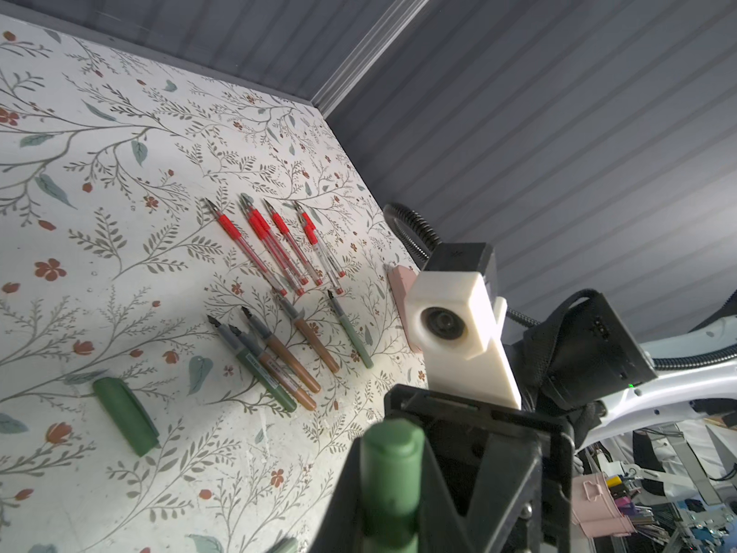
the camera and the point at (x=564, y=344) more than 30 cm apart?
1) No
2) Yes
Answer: 1
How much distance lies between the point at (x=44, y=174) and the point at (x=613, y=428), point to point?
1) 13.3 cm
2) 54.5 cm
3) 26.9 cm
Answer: 2
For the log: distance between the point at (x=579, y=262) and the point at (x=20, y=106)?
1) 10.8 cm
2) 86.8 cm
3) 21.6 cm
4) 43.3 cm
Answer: 2
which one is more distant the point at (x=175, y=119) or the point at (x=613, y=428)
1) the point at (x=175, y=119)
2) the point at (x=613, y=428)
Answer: 1
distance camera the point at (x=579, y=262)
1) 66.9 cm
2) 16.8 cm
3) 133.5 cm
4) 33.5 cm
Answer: 1
